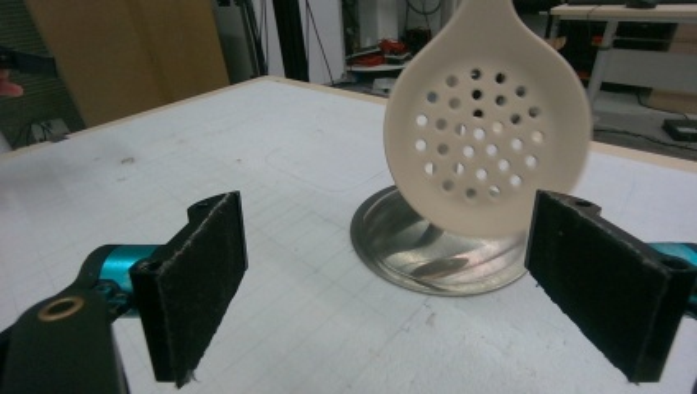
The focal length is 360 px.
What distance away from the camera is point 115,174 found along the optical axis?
0.43m

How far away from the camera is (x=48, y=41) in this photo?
4.950ft

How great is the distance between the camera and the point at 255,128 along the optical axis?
1.718 feet

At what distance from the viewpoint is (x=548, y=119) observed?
19.5cm

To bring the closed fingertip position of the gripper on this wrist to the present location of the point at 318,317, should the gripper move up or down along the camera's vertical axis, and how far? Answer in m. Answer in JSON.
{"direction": "down", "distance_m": 0.071}

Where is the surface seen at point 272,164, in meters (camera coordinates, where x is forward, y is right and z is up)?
(0.418, -0.089, 0.037)

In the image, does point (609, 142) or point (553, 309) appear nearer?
point (553, 309)

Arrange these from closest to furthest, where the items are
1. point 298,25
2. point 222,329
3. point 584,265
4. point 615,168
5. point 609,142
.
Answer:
point 584,265 < point 222,329 < point 615,168 < point 298,25 < point 609,142

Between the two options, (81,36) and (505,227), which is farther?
(81,36)

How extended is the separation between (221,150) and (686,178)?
19.62 inches

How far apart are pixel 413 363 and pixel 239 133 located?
412mm

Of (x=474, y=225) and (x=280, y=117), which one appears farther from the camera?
(x=280, y=117)

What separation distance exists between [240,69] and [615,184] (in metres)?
2.30

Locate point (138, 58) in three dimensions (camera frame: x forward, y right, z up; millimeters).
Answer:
(1698, -1002, 662)

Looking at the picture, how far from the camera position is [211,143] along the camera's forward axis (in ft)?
1.61

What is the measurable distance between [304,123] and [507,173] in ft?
1.18

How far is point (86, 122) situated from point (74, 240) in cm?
176.8

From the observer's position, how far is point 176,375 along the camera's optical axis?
6.7 cm

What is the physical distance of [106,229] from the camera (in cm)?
33.4

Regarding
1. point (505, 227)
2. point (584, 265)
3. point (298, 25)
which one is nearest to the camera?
point (584, 265)

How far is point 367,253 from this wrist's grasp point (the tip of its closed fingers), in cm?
16.4

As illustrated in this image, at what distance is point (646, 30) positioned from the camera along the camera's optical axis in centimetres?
154.7

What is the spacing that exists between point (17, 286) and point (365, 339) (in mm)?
278

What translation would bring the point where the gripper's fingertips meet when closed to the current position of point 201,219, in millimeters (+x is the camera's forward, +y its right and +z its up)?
(-31, -42, 1)

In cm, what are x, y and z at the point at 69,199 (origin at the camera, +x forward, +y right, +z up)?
(39.0, -30.6, -0.3)

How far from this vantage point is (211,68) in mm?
1930

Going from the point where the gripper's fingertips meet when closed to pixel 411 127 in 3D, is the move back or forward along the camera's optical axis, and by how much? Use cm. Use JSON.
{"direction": "forward", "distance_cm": 9.5}
